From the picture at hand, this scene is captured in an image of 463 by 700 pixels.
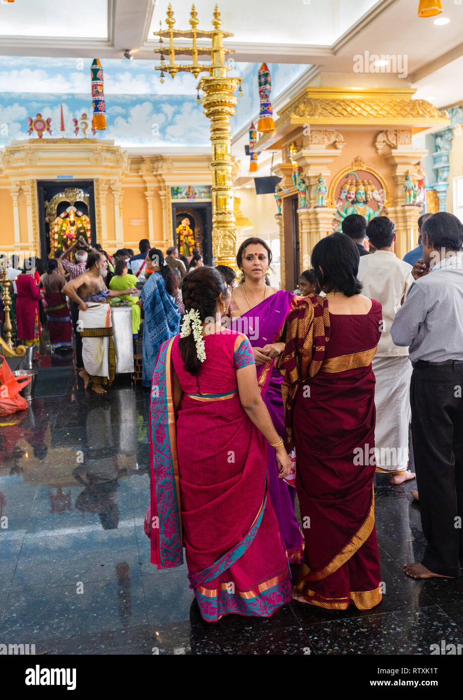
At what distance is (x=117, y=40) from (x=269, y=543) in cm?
643

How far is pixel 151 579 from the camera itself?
8.44 feet

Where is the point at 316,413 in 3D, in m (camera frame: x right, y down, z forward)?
(0.32, 0.24, 2.27)

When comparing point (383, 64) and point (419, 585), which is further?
point (383, 64)

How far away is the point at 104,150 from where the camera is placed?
14.0 metres

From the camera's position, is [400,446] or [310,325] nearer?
[310,325]

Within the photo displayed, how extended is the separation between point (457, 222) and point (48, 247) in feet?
45.5

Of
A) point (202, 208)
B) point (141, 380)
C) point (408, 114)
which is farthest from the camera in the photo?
point (202, 208)

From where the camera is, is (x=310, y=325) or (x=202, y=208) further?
(x=202, y=208)

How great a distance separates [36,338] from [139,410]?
3.82m

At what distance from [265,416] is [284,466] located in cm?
21

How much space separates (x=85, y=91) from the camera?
46.4ft

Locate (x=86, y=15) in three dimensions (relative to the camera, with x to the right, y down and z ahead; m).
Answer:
(-1.65, -3.81, 6.85)

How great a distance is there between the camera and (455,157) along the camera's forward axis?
10.9 meters

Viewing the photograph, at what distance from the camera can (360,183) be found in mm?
8398

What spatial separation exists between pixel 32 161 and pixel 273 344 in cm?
1285

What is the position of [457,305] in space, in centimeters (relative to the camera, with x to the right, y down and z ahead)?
(93, -18, 248)

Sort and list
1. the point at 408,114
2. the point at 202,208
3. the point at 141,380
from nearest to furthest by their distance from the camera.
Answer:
the point at 141,380, the point at 408,114, the point at 202,208

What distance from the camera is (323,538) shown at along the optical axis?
2.29 meters

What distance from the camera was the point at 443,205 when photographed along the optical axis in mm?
11266

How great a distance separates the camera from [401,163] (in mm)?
8422

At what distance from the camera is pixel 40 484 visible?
3723 mm

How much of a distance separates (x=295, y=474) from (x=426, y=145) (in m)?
10.4
